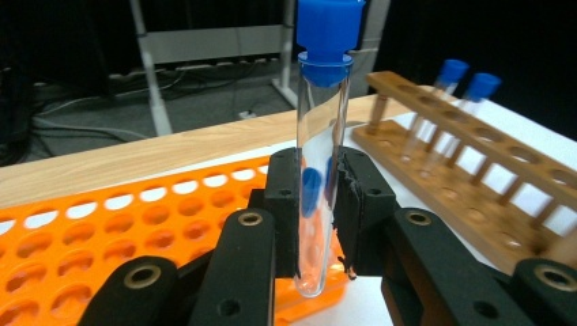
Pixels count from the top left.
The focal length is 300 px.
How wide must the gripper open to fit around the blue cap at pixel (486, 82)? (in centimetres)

1.9 cm

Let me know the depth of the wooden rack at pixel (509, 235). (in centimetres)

25.0 cm

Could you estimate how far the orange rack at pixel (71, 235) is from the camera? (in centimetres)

18.2 cm

